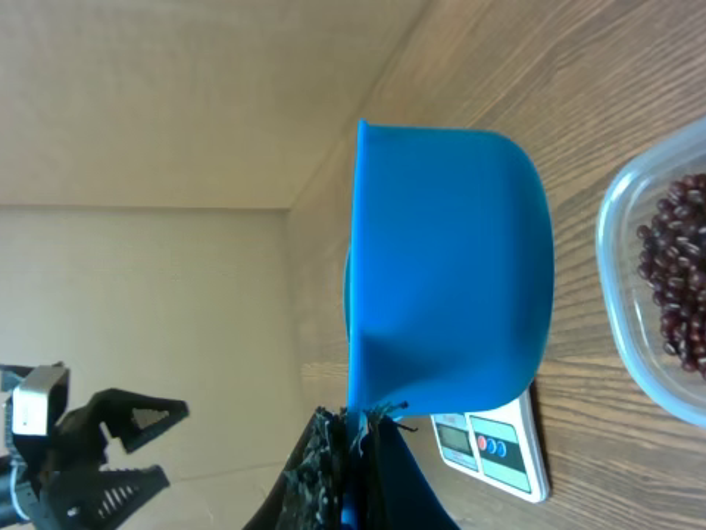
The camera's distance to the spot at (111,296) comes out to 99 cm.
In this image, the depth of the spot at (656,423) is roughly 28 cm.
The camera is separated from the spot at (255,164) by 86 cm.
The distance of the spot at (9,162) from the spot at (112,252) is about 28 cm.
The range from the camera to the spot at (112,252) is 101 cm.
Seen from the camera, of the spot at (9,162) and the spot at (436,100) the further one is the spot at (9,162).
The distance between the lens and the spot at (518,486) is 38 cm.
The spot at (656,423) and the spot at (111,296) sit about 99 cm from each other.
